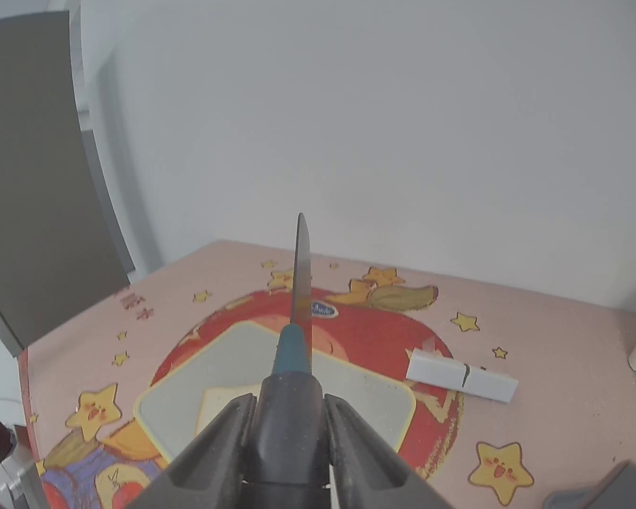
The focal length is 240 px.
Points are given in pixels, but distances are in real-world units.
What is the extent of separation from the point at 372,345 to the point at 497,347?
0.538 ft

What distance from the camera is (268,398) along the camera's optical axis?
0.217ft

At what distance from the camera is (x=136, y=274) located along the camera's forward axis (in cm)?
115.9

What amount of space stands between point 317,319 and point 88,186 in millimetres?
844

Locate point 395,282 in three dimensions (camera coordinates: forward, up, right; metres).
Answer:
(0.424, -0.049, 0.137)

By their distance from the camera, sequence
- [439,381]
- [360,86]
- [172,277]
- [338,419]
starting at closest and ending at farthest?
[338,419], [439,381], [360,86], [172,277]

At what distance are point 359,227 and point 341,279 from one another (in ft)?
0.37

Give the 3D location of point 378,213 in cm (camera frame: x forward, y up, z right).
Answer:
(45.6, 7.7, 11.3)

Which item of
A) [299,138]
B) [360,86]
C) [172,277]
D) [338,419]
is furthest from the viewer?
[172,277]

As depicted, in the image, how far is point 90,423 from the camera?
170 millimetres

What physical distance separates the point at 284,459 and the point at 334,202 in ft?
1.53

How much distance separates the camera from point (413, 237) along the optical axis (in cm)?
44.2

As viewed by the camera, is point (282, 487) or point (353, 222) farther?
point (353, 222)

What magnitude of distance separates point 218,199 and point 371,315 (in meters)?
0.51

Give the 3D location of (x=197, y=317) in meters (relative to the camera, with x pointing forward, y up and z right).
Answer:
(0.361, -0.101, -0.194)

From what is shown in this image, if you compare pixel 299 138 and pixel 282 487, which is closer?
pixel 282 487

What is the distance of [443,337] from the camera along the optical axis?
293mm

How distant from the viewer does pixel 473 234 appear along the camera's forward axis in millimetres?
387

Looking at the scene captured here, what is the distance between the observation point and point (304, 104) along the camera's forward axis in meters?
0.43

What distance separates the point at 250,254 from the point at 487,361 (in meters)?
0.51

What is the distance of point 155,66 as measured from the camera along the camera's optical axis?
1.761ft

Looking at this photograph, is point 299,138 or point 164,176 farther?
point 164,176

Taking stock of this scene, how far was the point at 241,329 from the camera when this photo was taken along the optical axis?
12.93 inches
